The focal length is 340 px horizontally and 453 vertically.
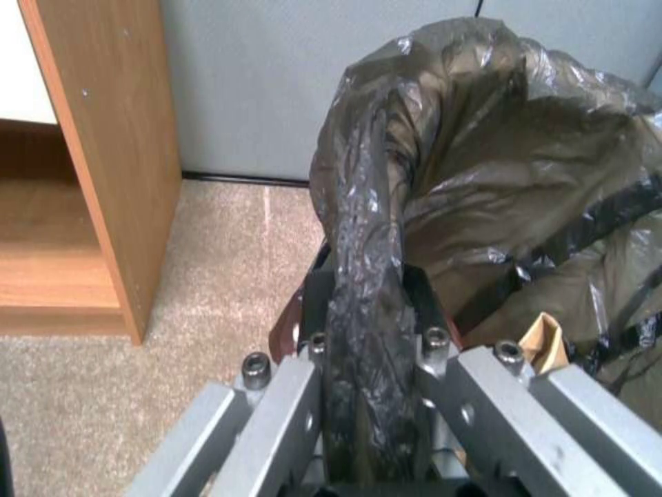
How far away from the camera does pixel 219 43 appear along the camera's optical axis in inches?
23.54

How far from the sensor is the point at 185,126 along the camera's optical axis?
27.09 inches

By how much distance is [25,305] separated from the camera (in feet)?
1.52

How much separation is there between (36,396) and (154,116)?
13.76 inches

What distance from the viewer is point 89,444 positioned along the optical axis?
44.6 cm

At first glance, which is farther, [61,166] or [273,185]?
[273,185]

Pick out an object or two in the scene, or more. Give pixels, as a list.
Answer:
- dark bag (365, 277)

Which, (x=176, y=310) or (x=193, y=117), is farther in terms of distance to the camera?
(x=193, y=117)

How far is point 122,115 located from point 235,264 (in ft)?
0.93

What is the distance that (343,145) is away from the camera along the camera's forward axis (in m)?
0.13

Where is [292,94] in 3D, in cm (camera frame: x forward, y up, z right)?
(67.4, 23.5, -8.1)

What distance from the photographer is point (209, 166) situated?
75.7cm

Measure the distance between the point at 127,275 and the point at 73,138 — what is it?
0.585 feet

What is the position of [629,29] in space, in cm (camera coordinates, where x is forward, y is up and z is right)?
(65.3, 32.2, 57.0)

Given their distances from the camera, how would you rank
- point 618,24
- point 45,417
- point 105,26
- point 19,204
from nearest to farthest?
point 105,26 < point 45,417 < point 19,204 < point 618,24

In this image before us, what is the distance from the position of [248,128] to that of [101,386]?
43.6cm

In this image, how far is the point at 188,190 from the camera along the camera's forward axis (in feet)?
2.44

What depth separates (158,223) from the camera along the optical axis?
595 mm
